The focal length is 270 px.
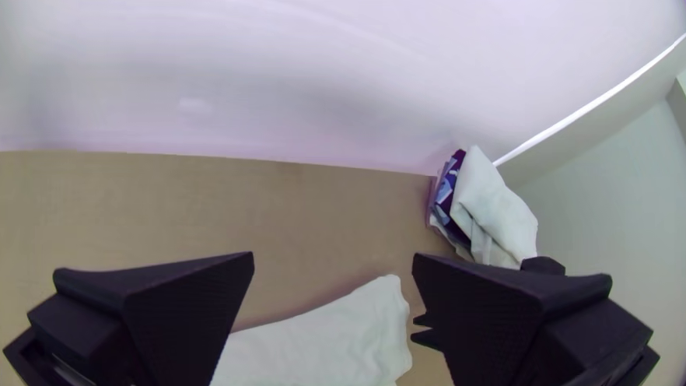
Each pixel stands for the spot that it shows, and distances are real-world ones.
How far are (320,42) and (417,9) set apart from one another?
0.13m

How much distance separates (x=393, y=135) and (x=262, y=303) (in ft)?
1.40

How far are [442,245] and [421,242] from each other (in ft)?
0.23

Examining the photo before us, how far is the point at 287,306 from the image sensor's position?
0.34m

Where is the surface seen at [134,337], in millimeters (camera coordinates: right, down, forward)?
(-43, 30, 37)

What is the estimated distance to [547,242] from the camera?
142.1 centimetres

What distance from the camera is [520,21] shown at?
0.28 m

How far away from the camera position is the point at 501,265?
20.39 inches

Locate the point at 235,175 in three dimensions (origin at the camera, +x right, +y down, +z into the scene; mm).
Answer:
(-161, -26, 379)

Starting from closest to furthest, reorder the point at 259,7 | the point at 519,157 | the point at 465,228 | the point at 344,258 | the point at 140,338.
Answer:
the point at 140,338, the point at 259,7, the point at 344,258, the point at 465,228, the point at 519,157

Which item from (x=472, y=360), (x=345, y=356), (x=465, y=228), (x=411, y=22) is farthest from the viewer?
(x=465, y=228)

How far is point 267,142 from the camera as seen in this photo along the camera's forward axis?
1.573 feet

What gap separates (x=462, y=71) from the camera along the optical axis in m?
0.40

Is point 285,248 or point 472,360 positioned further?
point 285,248

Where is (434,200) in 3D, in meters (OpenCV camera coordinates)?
(0.189, 0.015, 0.533)

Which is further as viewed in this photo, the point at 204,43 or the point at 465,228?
the point at 465,228

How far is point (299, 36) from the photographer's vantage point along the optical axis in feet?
0.92

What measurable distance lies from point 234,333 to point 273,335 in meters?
0.05

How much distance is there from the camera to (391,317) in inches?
15.64

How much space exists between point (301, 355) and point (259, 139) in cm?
36.3

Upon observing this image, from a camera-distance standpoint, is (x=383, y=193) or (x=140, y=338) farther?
(x=383, y=193)

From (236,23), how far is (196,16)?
1.89 inches

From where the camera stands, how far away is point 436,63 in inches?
14.66
